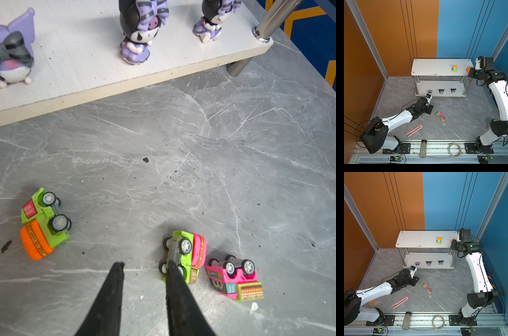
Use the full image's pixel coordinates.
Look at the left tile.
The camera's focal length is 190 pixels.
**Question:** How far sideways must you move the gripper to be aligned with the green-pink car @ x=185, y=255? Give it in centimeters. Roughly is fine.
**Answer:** Right by 4 cm.

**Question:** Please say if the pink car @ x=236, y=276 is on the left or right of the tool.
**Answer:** Right.

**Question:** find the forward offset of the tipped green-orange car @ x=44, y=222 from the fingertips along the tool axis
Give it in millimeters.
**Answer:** 61 mm.

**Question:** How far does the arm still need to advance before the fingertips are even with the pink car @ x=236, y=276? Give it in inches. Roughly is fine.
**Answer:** 2 in.

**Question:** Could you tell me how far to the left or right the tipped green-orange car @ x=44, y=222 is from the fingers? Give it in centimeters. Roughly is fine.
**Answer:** Left by 8 cm.

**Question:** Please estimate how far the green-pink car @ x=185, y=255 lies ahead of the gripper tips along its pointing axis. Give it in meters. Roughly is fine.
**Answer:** 0.06 m.

